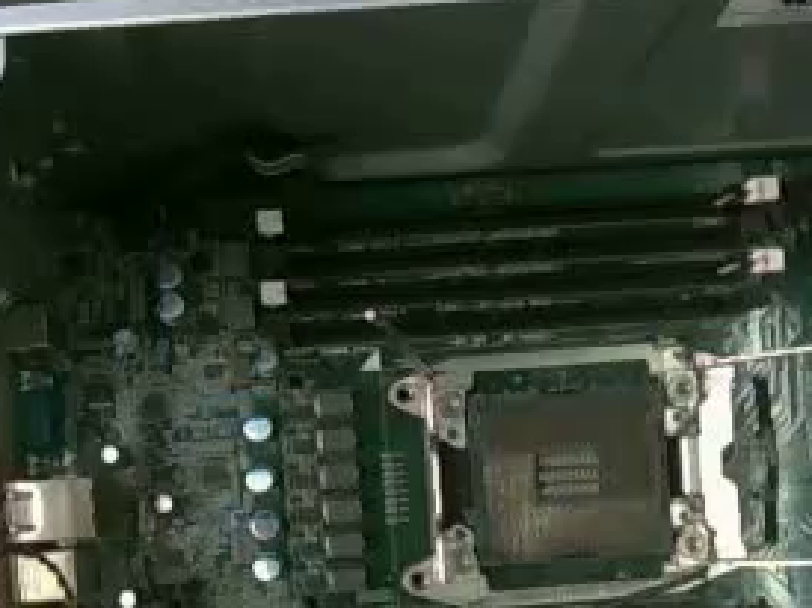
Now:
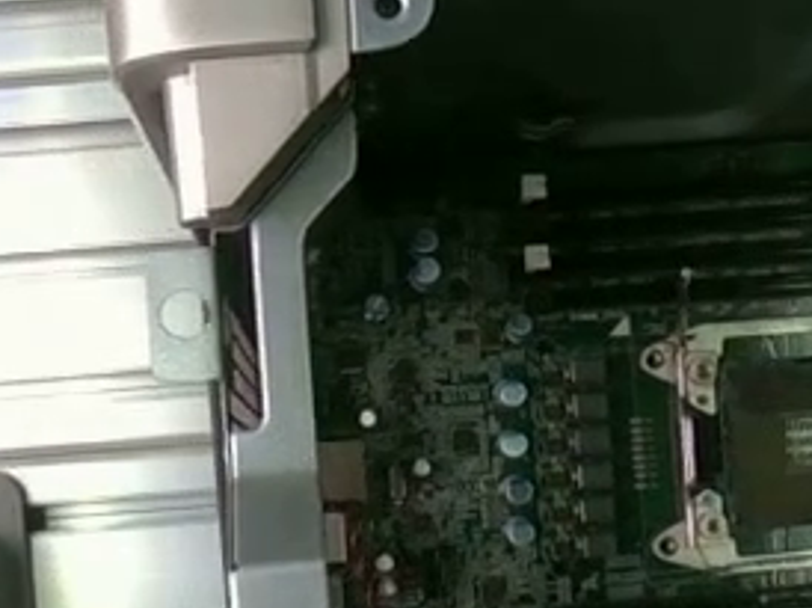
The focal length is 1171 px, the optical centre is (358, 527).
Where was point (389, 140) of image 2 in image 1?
[122, 176]
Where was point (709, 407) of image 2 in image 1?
[460, 441]
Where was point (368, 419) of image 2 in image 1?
[110, 455]
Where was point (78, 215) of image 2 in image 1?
out of view
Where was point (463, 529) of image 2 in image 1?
[214, 563]
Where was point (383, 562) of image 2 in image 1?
[126, 598]
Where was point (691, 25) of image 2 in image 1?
[345, 70]
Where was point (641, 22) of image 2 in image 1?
[281, 69]
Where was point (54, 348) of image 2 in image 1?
out of view
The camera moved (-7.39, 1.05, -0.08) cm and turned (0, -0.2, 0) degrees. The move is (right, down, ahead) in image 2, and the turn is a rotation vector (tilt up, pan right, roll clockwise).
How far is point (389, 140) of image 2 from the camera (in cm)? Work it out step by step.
Match in image 1: (122, 176)
Lens distortion: small
Without the rotation = (122, 176) rotated by (0, 0.2, 0) degrees = (126, 176)
Disparity in x = 126 - 389 = -263 px
Pixels from centre = 126 - 358 = -232 px
Depth = (focal length * move right - pixels from centre * move ahead) / disparity = (1171 * (-7.39) - (-232) * (-0.08)) / (-263) = (-8653.69 - 18.56) / (-263) = -8672.25 / (-263) = 33.0 cm
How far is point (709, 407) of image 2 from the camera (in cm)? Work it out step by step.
Match in image 1: (460, 441)
Lens distortion: small
Without the rotation = (460, 441) rotated by (0, 0.2, 0) degrees = (464, 441)
Disparity in x = 464 - 709 = -245 px
Pixels from centre = 464 - 358 = 106 px
Depth = (focal length * move right - pixels from centre * move ahead) / disparity = (1171 * (-7.39) - 106 * (-0.08)) / (-245) = (-8653.69 - (-8.48)) / (-245) = -8645.21 / (-245) = 35.3 cm
